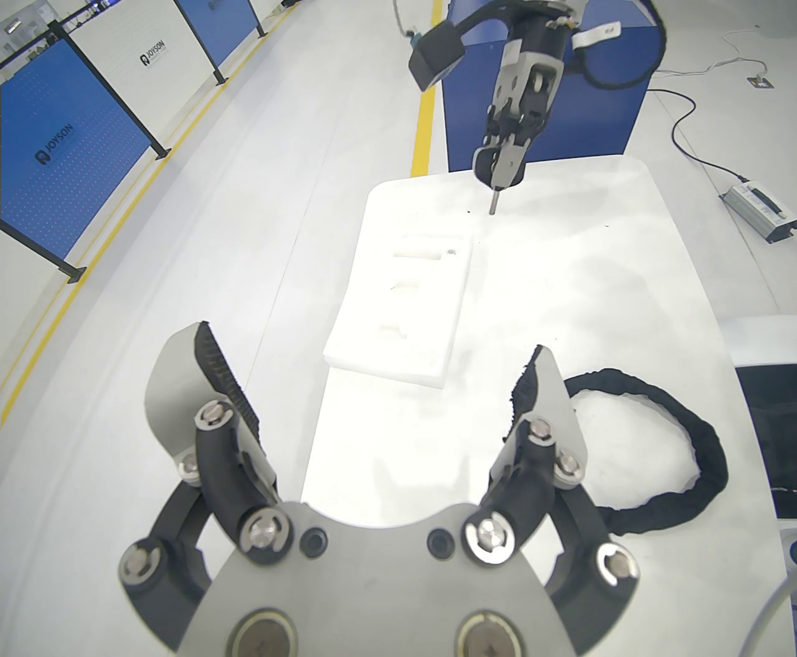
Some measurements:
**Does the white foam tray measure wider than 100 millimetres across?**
Yes

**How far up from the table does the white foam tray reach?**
Around 39 millimetres

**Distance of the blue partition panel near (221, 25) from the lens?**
Around 3332 millimetres

